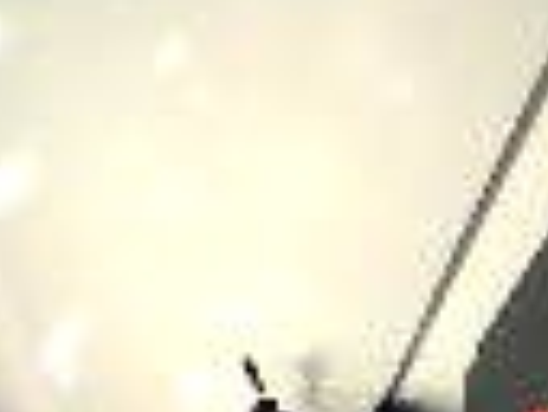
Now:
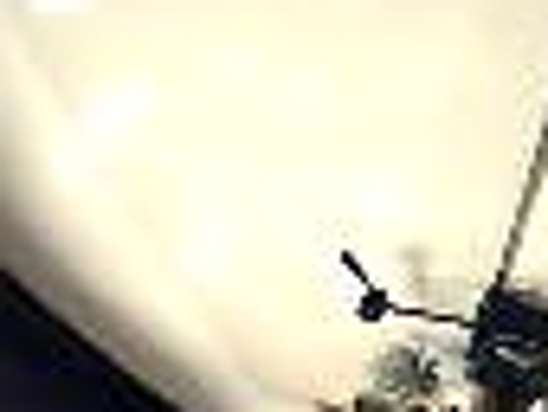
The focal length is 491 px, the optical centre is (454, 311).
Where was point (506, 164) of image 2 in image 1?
[415, 282]
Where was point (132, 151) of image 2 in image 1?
[30, 230]
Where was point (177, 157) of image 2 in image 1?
[78, 244]
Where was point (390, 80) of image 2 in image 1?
[320, 197]
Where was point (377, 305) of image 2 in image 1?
out of view
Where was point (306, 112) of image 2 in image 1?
[230, 217]
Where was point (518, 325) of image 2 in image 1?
out of view
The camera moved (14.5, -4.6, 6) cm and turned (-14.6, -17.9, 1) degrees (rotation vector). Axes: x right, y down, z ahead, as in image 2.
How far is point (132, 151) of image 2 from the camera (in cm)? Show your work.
In image 1: (30, 230)
Lens distortion: too large to triangulate
Estimated depth: about 129.0 cm
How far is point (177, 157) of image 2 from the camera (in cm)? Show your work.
In image 1: (78, 244)
Lens distortion: too large to triangulate
Estimated depth: about 127.0 cm
